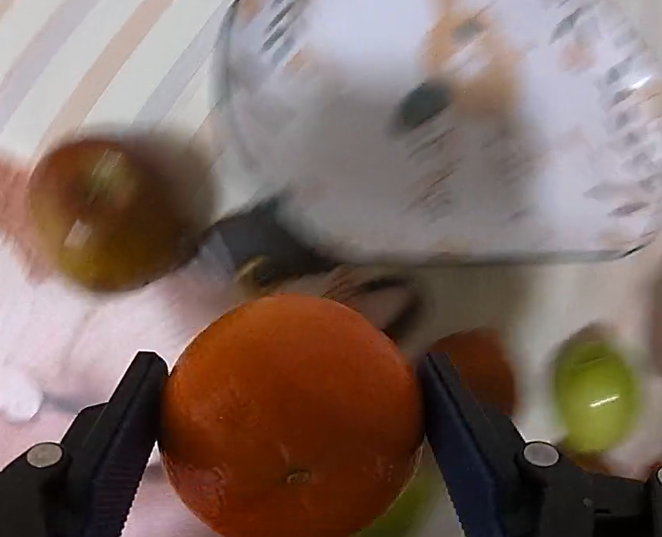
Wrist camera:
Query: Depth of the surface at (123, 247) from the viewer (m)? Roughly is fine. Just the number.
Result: 0.16
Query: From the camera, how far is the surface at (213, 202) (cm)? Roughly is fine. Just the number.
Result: 21
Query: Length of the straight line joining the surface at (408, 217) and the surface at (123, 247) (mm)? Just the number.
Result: 125
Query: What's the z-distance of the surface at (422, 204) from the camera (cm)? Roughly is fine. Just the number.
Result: 22
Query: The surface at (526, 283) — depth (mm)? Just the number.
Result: 253
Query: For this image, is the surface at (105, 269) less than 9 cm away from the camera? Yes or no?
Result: no
